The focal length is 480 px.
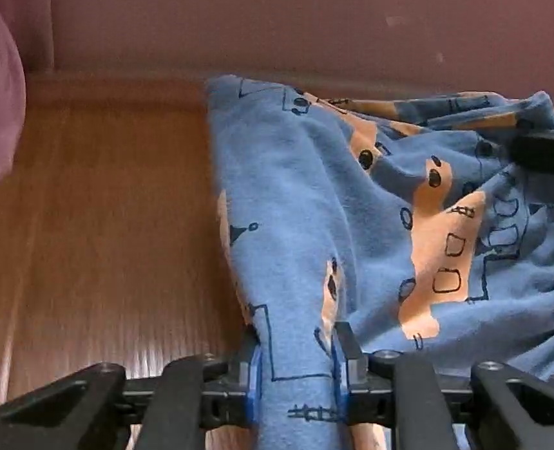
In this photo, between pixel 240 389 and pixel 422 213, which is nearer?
pixel 240 389

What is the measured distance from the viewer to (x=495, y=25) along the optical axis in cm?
49.6

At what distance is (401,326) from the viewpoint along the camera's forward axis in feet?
0.551

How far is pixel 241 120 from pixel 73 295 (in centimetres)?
14.6

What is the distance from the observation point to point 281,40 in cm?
47.7

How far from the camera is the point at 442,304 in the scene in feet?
0.581

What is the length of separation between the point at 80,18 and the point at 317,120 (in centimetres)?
35.2

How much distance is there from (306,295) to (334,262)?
0.063 feet

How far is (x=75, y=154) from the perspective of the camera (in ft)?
1.116

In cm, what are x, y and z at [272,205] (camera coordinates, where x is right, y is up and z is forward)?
(-0.2, 0.7, 16.0)

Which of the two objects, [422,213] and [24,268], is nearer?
[422,213]

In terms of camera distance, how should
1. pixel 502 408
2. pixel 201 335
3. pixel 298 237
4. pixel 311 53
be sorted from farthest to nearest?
pixel 311 53 > pixel 201 335 > pixel 298 237 > pixel 502 408

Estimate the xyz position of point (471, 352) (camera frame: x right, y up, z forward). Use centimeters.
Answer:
(7.3, -4.9, 16.7)

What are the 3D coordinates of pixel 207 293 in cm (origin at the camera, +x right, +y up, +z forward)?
(-4.1, -4.0, 27.7)

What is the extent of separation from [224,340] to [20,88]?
282 mm

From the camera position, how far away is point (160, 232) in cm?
30.3

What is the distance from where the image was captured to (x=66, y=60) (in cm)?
44.1

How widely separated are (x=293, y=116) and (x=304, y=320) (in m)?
0.089

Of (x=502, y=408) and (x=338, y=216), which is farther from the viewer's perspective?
(x=338, y=216)

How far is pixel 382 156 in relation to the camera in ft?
0.632

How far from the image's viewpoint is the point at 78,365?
0.736ft

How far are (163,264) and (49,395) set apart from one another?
8.10 inches

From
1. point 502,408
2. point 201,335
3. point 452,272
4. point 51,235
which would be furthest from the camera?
point 51,235
